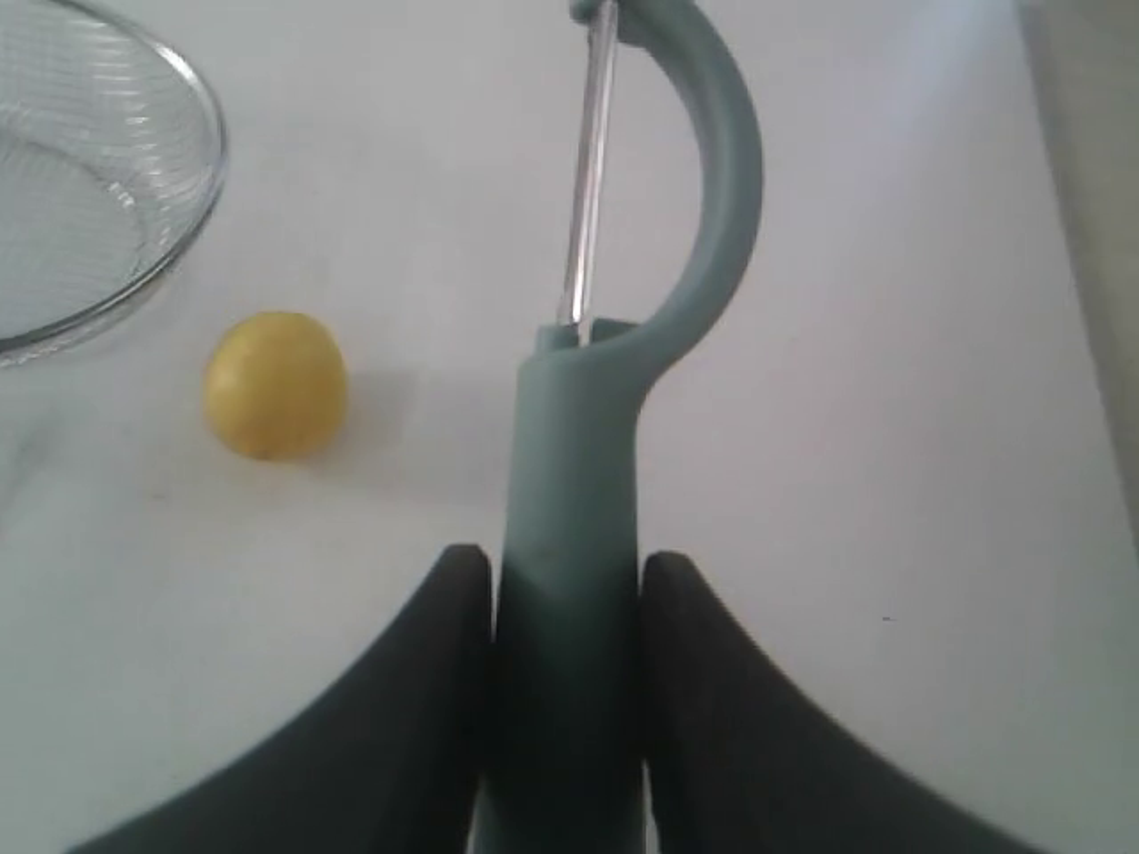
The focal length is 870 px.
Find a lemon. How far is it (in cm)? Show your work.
Pixel: (274, 385)
Edges: (275, 312), (275, 461)
Size in the image = 461 - 312 = 149 px
True size ≈ 6.0 cm
Distance from the camera = focal length × true size / size in the image = 870 × 6.0 / 149 = 35.0 cm
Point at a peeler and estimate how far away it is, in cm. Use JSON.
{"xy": [573, 534], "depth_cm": 10.9}
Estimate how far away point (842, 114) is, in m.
0.550
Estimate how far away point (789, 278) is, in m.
0.478
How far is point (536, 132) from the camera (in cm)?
51.4
